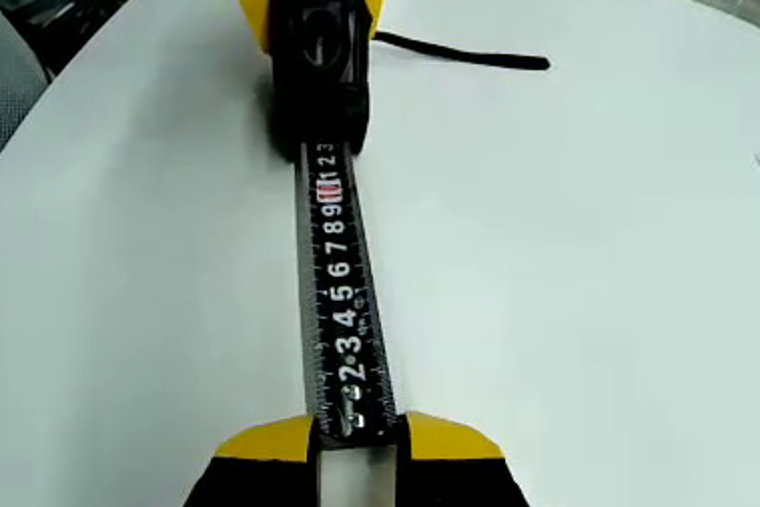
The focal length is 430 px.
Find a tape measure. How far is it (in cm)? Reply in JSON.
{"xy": [347, 377], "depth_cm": 12.6}
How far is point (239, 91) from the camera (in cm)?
25.7
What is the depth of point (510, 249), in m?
0.17
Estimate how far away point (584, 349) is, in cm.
14.1
